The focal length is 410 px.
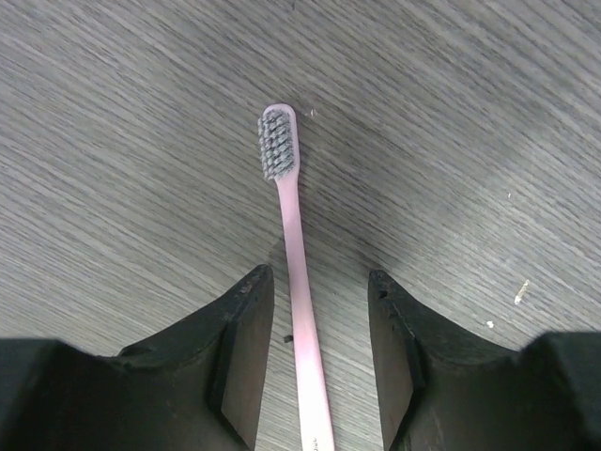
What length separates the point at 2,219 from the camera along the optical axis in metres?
0.158

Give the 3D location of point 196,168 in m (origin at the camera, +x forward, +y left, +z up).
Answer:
(0.140, 0.035, 0.019)

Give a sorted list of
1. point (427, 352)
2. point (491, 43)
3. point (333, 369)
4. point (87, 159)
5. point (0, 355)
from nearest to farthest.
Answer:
point (0, 355) → point (427, 352) → point (491, 43) → point (87, 159) → point (333, 369)

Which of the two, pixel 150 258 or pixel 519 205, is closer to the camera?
pixel 519 205

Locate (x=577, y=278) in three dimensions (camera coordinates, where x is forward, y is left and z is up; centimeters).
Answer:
(14.0, -10.0, -1.9)

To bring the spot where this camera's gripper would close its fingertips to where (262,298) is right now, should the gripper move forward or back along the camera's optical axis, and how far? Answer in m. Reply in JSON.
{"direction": "back", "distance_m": 0.026}

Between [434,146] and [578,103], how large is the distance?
1.71 inches

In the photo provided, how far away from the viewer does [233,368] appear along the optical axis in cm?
8.5

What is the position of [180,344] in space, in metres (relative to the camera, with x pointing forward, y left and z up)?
(0.078, 0.022, -0.022)

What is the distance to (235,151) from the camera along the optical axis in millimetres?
135

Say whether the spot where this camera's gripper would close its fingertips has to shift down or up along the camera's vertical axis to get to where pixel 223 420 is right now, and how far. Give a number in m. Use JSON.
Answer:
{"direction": "down", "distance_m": 0.018}

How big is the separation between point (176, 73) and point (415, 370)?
109 mm

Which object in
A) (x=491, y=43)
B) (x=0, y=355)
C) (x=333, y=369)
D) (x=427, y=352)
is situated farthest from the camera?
(x=333, y=369)

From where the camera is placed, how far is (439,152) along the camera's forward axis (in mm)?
127

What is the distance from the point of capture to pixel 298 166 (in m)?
0.133

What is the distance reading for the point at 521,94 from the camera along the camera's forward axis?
0.381ft

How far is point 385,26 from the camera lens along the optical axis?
0.114 metres

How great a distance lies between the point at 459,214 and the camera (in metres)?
0.135

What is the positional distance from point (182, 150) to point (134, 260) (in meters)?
0.050

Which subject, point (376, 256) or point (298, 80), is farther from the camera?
point (376, 256)

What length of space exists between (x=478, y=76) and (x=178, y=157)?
98 mm

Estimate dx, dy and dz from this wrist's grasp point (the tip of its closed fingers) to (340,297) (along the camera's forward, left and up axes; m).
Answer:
(0.007, -0.009, -0.009)

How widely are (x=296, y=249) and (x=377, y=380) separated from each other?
0.052 metres

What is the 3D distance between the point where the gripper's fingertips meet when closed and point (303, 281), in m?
0.007

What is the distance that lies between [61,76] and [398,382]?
134mm

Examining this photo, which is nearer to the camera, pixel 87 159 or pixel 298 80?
pixel 298 80

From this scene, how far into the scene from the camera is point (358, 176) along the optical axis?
0.134 meters
